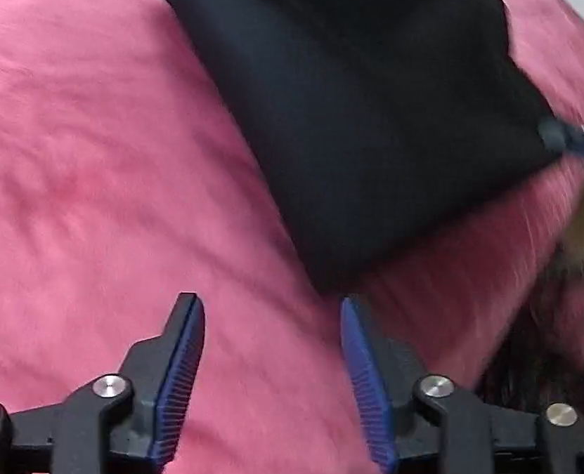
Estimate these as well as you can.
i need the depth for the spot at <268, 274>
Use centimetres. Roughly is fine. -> 20 centimetres
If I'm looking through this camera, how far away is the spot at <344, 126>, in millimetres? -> 171 millimetres
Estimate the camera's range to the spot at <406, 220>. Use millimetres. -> 168 millimetres
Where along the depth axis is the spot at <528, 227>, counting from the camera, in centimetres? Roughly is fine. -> 32 centimetres
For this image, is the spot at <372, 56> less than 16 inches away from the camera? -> yes
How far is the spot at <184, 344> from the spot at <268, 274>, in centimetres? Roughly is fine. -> 11 centimetres
